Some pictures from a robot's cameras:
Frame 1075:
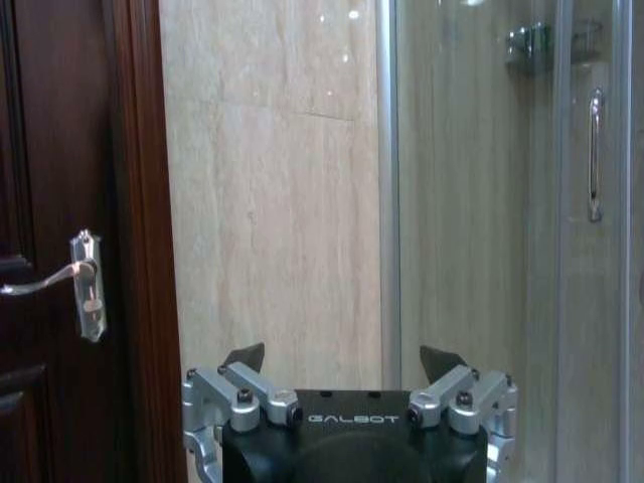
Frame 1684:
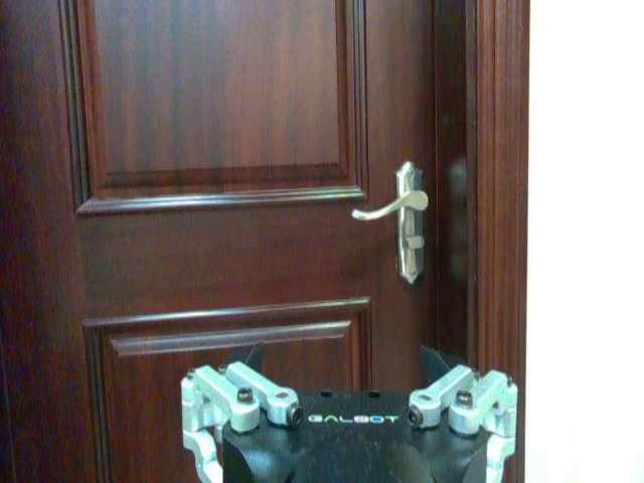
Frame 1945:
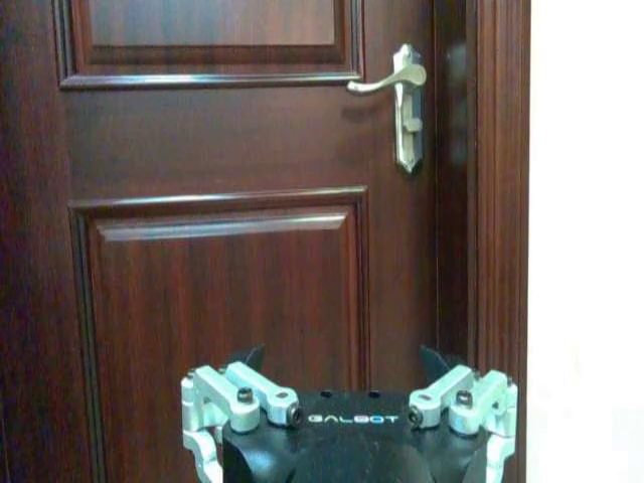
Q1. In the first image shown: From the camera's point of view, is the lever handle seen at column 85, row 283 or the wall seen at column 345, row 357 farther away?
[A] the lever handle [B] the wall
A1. B

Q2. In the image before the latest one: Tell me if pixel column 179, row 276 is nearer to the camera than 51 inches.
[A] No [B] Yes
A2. B

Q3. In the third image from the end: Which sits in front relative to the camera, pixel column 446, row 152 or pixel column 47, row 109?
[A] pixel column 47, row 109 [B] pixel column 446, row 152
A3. A

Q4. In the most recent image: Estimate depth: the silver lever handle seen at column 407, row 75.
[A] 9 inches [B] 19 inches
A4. B

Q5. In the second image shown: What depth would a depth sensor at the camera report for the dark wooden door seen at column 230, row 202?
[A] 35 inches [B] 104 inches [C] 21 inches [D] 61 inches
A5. C

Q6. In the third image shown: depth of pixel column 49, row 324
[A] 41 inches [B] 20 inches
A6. B

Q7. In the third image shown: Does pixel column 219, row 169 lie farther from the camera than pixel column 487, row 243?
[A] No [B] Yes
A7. B

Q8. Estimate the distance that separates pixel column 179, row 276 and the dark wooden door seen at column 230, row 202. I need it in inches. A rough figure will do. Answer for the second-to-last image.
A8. 5 inches

